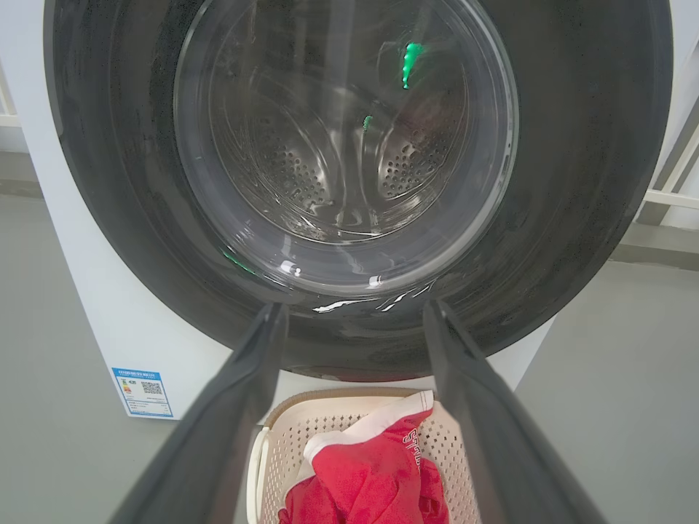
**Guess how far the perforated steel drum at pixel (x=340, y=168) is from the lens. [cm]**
39.1

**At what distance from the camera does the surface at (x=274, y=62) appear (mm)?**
335

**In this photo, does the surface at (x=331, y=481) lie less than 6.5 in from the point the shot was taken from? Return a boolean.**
false

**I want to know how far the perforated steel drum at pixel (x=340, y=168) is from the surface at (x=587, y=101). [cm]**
23.3

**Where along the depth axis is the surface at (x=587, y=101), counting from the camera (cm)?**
26.2

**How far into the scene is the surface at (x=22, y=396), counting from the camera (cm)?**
57.7

